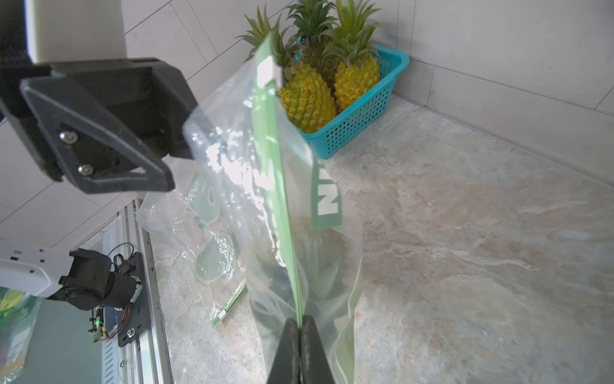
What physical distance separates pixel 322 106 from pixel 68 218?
2.604 ft

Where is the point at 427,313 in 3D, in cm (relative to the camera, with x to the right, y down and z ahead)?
(18.6, 14.6, 30.7)

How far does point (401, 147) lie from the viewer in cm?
45.7

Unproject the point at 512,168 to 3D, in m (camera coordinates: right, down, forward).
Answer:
(0.365, -0.057, 0.365)

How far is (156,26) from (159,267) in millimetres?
530

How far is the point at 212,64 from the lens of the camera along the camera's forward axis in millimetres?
600

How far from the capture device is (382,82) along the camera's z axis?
412 mm

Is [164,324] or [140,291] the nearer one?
[164,324]

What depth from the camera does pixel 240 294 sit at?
0.413 m

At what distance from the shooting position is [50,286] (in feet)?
1.199

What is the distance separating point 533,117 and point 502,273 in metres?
0.234

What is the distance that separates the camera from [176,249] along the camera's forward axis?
52.4 cm

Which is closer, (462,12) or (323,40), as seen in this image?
(462,12)

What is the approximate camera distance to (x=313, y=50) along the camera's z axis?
45.3 cm

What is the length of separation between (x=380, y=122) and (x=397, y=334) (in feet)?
1.350

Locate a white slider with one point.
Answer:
[267, 72]

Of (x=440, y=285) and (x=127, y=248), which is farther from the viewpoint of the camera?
(x=127, y=248)

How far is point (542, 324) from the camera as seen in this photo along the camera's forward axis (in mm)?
264
